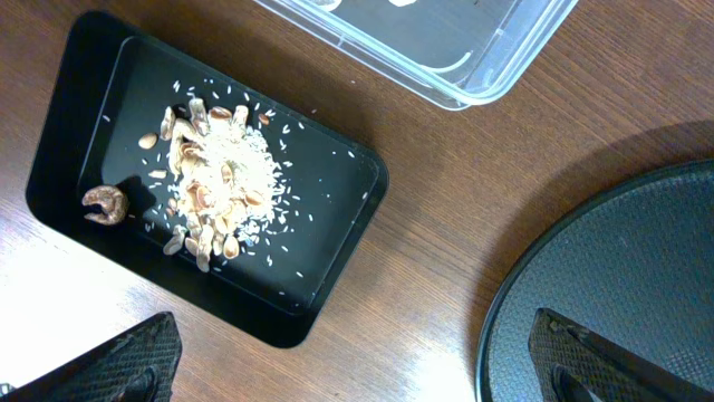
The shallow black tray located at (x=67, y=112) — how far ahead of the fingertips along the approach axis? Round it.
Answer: The shallow black tray located at (x=67, y=112) is 0.23 m ahead.
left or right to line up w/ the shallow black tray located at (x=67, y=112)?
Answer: For the shallow black tray located at (x=67, y=112), it's left.
